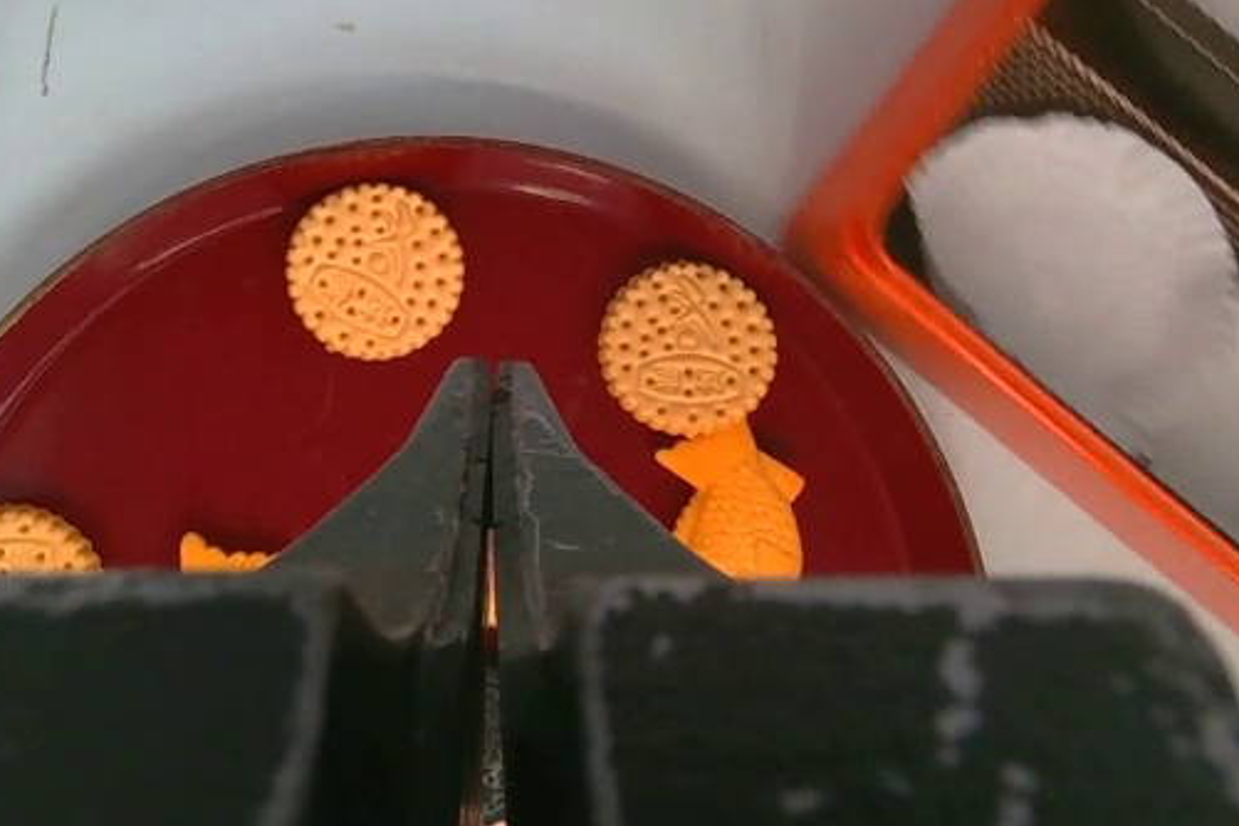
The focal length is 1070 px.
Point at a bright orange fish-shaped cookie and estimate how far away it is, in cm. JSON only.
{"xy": [735, 525], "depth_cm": 29.5}
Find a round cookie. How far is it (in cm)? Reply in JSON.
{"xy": [686, 322], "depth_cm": 29.6}
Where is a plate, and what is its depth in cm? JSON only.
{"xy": [154, 409], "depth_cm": 29.4}
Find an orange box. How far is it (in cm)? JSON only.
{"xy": [837, 228], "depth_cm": 26.9}
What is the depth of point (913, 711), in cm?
3.2
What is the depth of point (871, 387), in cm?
30.3
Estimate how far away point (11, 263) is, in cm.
29.6
